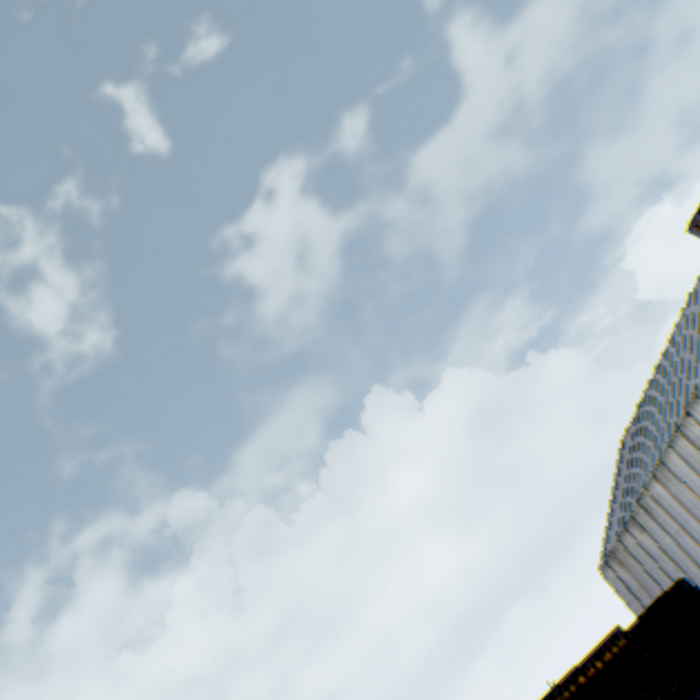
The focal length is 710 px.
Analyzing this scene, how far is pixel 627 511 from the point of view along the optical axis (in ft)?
170

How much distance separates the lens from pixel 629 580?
174 ft

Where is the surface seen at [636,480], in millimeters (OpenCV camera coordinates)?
(18408, 8218, 51929)

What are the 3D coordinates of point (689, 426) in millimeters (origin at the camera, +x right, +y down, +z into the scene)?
(18322, 3887, 43577)

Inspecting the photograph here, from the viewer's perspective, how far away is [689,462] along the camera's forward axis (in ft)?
146

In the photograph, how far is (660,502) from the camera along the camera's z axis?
47731 millimetres

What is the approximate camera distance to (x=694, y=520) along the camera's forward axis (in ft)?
150

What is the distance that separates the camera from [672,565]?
48801 millimetres

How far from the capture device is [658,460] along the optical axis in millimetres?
46623

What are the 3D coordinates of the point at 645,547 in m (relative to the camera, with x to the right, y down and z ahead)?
(18.25, 12.16, 50.45)

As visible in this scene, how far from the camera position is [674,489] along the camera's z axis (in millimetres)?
46337

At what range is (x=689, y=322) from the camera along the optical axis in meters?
49.9
